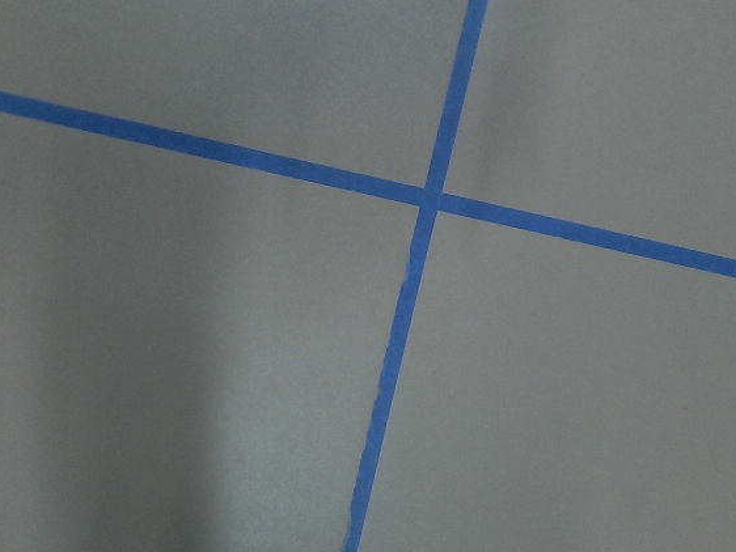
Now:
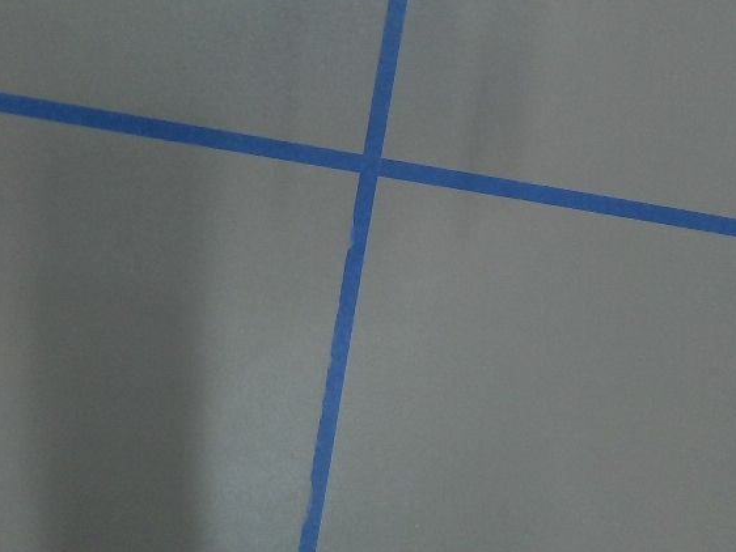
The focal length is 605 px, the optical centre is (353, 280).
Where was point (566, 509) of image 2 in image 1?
out of view
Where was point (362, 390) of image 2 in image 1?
[407, 423]
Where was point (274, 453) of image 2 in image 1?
[315, 481]
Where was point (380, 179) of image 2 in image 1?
[440, 214]
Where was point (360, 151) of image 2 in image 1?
[421, 184]
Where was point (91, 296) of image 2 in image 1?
[143, 315]
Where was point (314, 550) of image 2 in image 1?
out of view
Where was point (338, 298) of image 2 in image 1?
[389, 331]
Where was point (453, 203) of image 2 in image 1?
[511, 241]
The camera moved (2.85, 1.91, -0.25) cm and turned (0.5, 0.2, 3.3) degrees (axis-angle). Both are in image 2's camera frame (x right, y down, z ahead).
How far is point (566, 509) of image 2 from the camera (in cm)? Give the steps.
In image 1: out of view, so can't triangulate
Depth ≈ 35.9 cm
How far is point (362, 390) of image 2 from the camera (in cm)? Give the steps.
In image 1: (407, 423)
Lens distortion: small
Without the rotation = (407, 423) rotated by (-0.5, -0.2, -3.3) degrees = (413, 425)
Parallax in x = 413 − 362 = 51 px
Pixels from centre = 413 − 353 = 60 px
Depth = (focal length × move right − pixels from centre × move ahead) / parallax = (605 × 2.85 − 60 × (-0.25)) / 51 = (1724.25 − (-15)) / 51 = 1739.25 / 51 = 34.1 cm
